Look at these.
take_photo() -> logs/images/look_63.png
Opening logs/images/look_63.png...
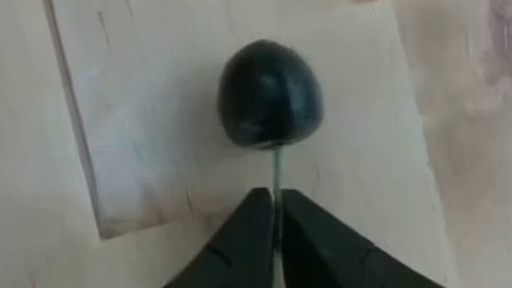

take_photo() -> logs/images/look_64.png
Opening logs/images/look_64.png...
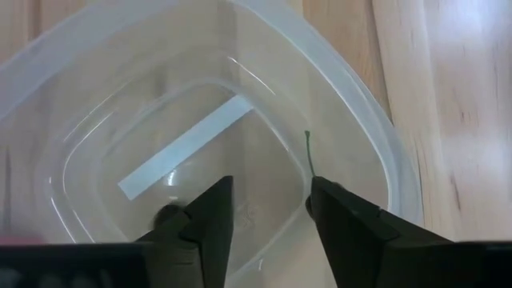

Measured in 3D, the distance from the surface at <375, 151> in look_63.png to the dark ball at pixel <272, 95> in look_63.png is 0.035 meters.
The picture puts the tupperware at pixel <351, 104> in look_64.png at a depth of 0.166 meters.
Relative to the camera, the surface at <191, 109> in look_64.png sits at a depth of 0.152 meters.
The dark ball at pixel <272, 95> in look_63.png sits 0.102 meters from the camera.
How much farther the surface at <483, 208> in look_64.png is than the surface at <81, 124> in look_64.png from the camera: 0.024 meters.
